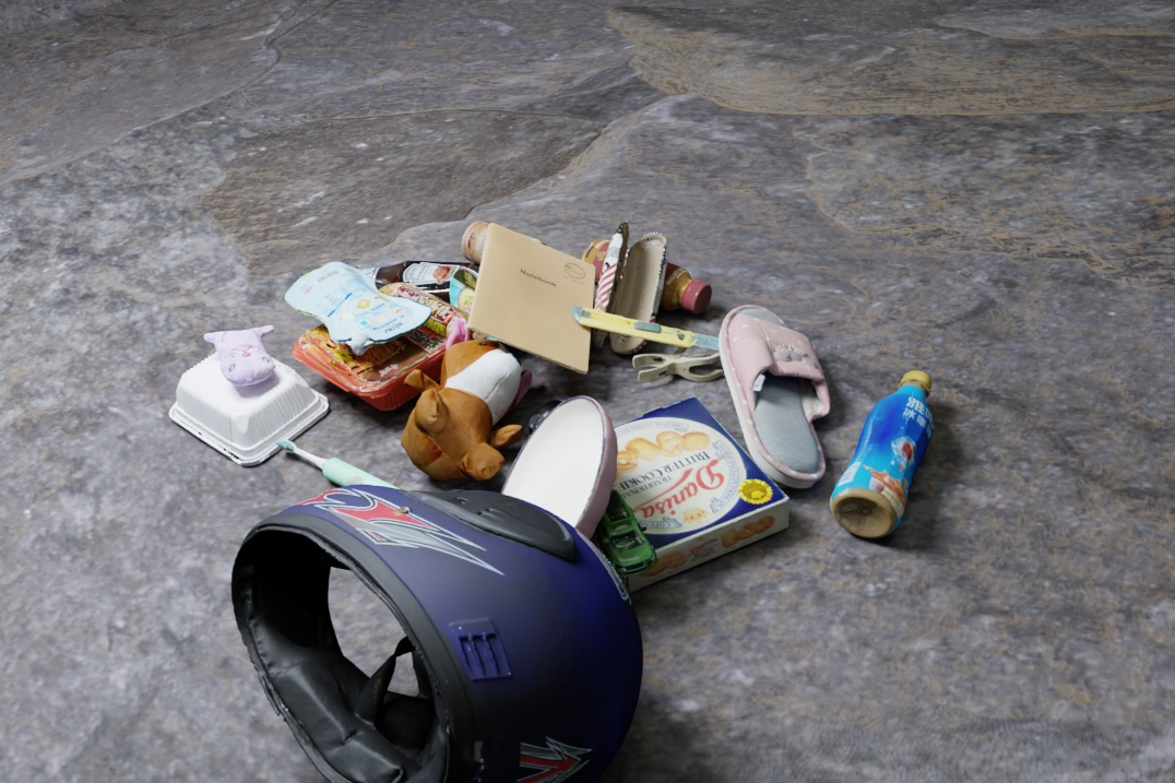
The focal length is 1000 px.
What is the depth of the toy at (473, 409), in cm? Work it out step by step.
Endpoints: (480, 338), (480, 481)
True size ≈ 15.8 cm
Apparent size = 481 − 338 = 143 px
Distance from the camera = focal length × true size / apparent size = 1000 × 15.8 / 143 = 110.5 cm
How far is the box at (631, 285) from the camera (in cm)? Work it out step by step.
Endpoints: (659, 232), (611, 350)
True size ≈ 15.5 cm
Apparent size = √((659 − 611)² + (350 − 232)²) = 127 px
Distance from the camera = focal length × true size / apparent size = 1000 × 15.5 / 127 = 122.0 cm
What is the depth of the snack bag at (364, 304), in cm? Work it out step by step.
Endpoints: (299, 277), (402, 334)
True size ≈ 14.1 cm
Apparent size = √((402 − 299)² + (334 − 277)²) = 118 px
Distance from the camera = focal length × true size / apparent size = 1000 × 14.1 / 118 = 119.5 cm
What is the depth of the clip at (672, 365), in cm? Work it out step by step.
Endpoints: (633, 366), (720, 363)
True size ≈ 10.3 cm
Apparent size = √((720 − 633)² + (366 − 363)²) = 87 px
Distance from the camera = focal length × true size / apparent size = 1000 × 10.3 / 87 = 118.4 cm
